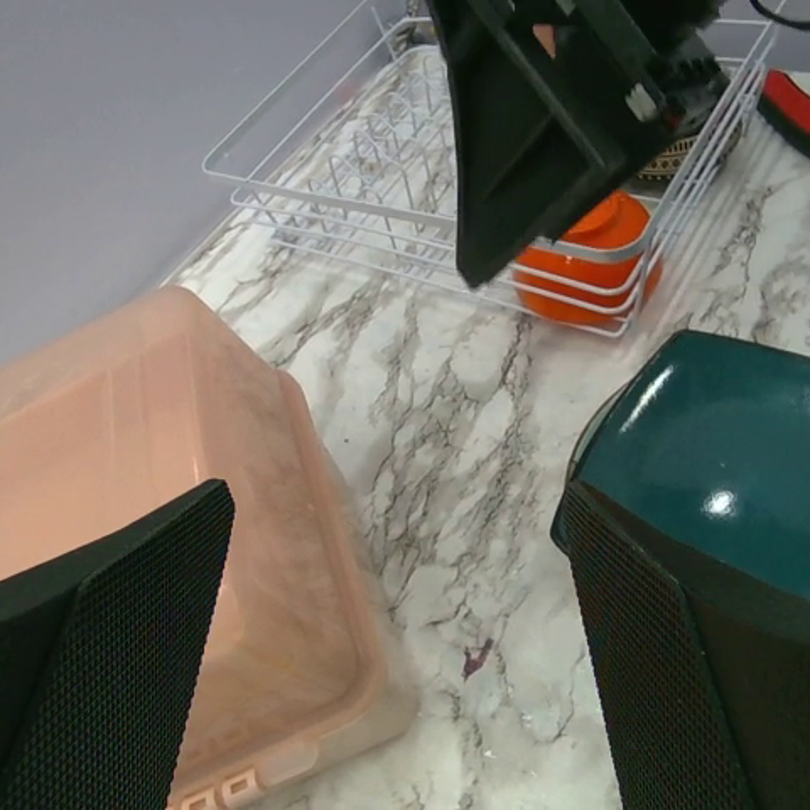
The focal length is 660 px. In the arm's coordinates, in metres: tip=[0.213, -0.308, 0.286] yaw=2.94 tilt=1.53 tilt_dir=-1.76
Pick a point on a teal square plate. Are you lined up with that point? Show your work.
Teal square plate: pixel (777, 466)
Where the gripper would land if lowered straight down: (564, 736)
Error right in the picture ≈ 0.140 m
Error up in the picture ≈ 0.121 m
Picture right, in the arm's axes = (cos(yaw), sin(yaw)) = (cos(2.94), sin(2.94)) = (-0.980, 0.200)
Picture up, in the arm's axes = (-sin(yaw), cos(yaw)) = (-0.200, -0.980)
Move = error right · picture right + error up · picture up = 0.140 · (-0.980, 0.200) + 0.121 · (-0.200, -0.980) = (-0.161, -0.091) m
Target = tip + move = (0.213, -0.308) + (-0.161, -0.091) = (0.052, -0.399) m
Length of the move = √((-0.161)² + (-0.091)²) = 0.185 m
Lined up (within 0.02 m)? 0.185 ≥ 0.02, so no
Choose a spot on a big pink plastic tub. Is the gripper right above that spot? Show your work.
Big pink plastic tub: pixel (83, 491)
Where the gripper would land if lowered straight down: (564, 736)
Error right in the picture ≈ -0.154 m
Error up in the picture ≈ 0.060 m
Picture right, in the arm's axes = (cos(yaw), sin(yaw)) = (cos(2.94), sin(2.94)) = (-0.980, 0.200)
Picture up, in the arm's axes = (-sin(yaw), cos(yaw)) = (-0.200, -0.980)
Move = error right · picture right + error up · picture up = -0.154 · (-0.980, 0.200) + 0.060 · (-0.200, -0.980) = (0.139, -0.090) m
Target = tip + move = (0.213, -0.308) + (0.139, -0.090) = (0.352, -0.398) m
Length of the move = √(0.139² + (-0.090)²) = 0.166 m
Lined up (within 0.02 m)? 0.166 ≥ 0.02, so no
